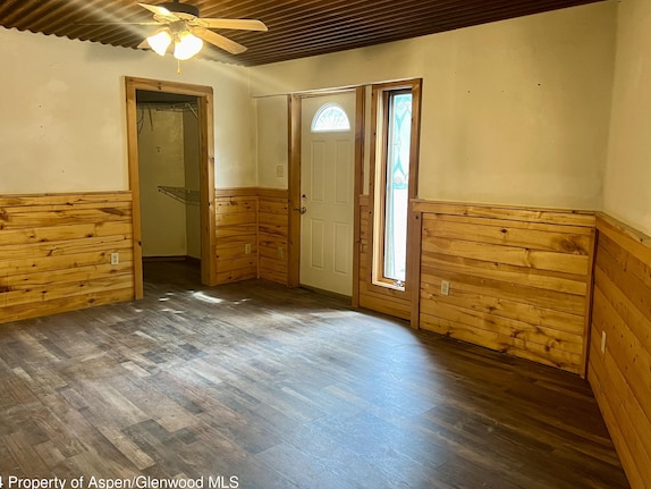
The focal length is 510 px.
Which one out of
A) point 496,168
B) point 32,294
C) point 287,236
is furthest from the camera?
point 287,236

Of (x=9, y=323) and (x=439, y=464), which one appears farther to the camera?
(x=9, y=323)

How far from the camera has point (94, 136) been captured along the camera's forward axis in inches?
185

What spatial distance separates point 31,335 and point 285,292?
2406 mm

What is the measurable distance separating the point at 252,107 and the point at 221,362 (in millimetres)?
3355

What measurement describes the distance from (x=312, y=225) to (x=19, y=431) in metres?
3.43

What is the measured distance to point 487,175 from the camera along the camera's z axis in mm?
3833

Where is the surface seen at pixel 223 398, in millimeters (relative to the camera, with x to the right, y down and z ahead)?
(-590, 895, 2994)

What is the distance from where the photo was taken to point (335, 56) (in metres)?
4.87

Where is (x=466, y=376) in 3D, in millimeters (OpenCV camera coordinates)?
(919, 856, 3371)

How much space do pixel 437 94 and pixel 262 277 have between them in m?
3.04

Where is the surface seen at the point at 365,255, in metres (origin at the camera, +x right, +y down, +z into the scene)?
(0.38, 0.11, 4.85)

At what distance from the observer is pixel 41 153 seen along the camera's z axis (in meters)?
4.41

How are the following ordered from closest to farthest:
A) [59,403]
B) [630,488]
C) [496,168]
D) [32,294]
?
[630,488] < [59,403] < [496,168] < [32,294]

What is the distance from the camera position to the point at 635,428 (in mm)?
2212

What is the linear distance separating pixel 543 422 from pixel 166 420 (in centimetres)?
202

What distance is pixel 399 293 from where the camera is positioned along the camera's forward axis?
458 centimetres

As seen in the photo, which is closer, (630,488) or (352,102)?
(630,488)

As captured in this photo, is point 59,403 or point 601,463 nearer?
point 601,463

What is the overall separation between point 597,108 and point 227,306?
3457 mm

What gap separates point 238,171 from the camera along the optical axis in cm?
587

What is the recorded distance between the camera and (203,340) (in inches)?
156

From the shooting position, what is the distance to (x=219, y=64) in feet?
18.1
